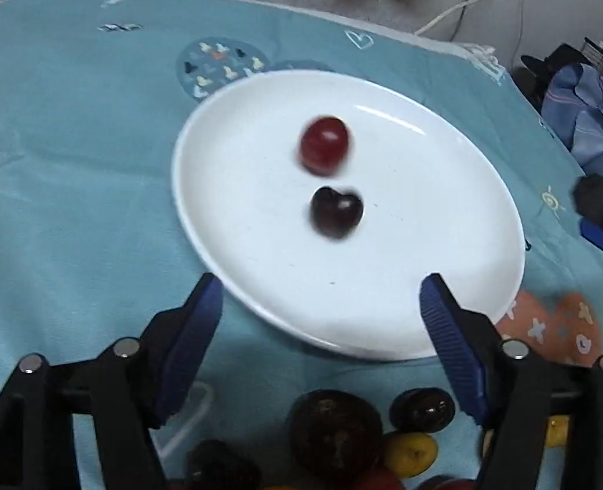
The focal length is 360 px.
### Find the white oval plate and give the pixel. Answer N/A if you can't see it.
(261, 257)

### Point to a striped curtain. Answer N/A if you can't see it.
N/A

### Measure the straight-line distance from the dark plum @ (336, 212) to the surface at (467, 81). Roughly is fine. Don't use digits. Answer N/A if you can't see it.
Fourteen inches

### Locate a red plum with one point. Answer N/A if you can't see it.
(324, 144)

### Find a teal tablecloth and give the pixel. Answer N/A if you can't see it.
(29, 177)

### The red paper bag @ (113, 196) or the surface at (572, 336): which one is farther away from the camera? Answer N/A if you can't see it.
N/A

